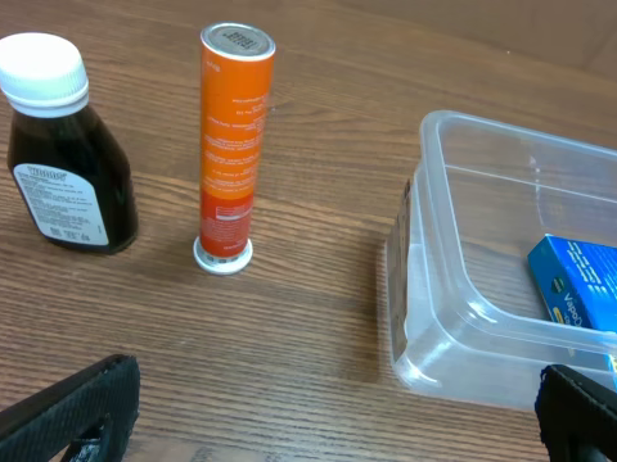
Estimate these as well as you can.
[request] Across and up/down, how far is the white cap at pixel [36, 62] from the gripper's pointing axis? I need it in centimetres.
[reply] Go 11.3 cm left and 6.1 cm up.
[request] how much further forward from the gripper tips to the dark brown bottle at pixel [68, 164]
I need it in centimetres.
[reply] Approx. 10.6 cm.
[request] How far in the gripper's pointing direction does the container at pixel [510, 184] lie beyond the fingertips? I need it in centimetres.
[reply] It's 17.4 cm.
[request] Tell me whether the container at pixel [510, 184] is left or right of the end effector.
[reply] The container at pixel [510, 184]? right.
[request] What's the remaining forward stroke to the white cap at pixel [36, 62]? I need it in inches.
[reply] 3.9 in from the fingertips.
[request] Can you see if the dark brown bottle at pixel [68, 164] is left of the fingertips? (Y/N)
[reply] Y
